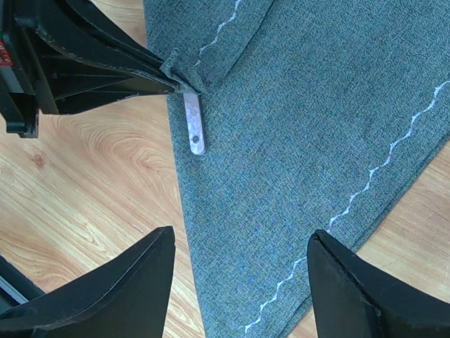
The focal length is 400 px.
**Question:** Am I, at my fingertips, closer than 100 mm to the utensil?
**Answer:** No.

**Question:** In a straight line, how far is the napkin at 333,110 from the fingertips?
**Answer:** My estimate: 169 mm.

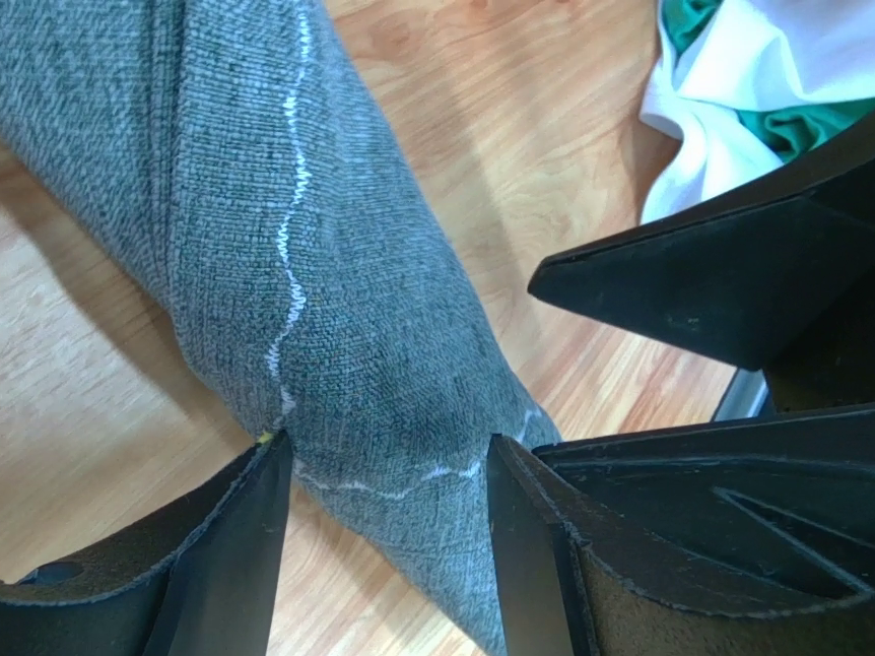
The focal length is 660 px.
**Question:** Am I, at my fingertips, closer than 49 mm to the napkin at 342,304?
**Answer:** Yes.

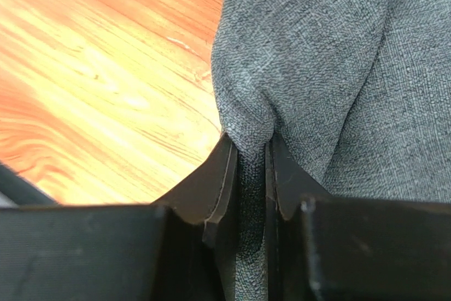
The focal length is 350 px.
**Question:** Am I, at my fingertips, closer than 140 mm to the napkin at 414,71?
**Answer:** Yes.

